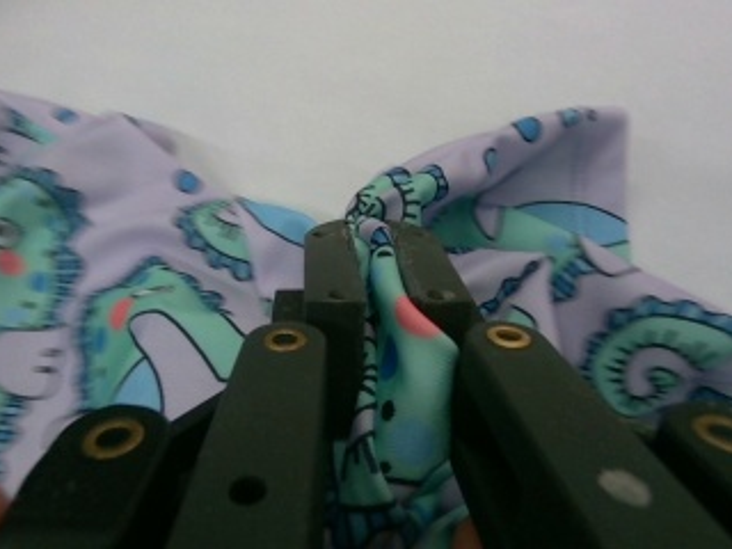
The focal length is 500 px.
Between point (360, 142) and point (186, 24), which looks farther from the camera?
point (186, 24)

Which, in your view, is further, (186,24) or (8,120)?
(186,24)

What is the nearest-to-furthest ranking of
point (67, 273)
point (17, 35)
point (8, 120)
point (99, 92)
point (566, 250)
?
1. point (566, 250)
2. point (67, 273)
3. point (8, 120)
4. point (99, 92)
5. point (17, 35)

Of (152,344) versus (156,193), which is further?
(156,193)

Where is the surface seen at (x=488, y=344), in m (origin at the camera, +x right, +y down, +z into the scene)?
(0.018, 0.010, 0.075)

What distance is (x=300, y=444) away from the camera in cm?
5.6

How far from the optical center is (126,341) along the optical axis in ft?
0.45

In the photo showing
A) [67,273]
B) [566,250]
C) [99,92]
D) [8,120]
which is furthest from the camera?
[99,92]

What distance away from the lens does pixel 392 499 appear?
0.265 ft

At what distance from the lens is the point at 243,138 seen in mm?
191

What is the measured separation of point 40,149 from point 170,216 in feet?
0.23

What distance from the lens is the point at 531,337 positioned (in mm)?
78

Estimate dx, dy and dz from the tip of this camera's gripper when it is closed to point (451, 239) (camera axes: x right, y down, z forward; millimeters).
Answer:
(24, -17, 35)

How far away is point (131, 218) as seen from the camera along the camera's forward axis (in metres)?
0.17

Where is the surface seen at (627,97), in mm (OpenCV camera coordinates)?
(88, -60, 173)

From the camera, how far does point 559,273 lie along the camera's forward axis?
0.419 feet

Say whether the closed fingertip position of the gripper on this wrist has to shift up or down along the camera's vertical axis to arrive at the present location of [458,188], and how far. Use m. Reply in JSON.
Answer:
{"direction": "up", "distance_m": 0.030}

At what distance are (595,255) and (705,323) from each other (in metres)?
0.03

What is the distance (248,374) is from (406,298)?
3.2 cm

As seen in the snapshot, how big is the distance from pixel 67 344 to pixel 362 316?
0.11 meters

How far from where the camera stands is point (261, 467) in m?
0.05

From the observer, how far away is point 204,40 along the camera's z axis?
8.79 inches

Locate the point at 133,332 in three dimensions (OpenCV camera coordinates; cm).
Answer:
(-6.6, 1.7, 13.6)

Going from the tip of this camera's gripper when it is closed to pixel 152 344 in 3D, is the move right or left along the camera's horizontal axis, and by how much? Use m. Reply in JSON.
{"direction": "left", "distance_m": 0.059}

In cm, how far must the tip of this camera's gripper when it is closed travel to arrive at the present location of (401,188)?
3.2

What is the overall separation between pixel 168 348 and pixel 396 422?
0.07 metres

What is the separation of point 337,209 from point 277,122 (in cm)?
5.0
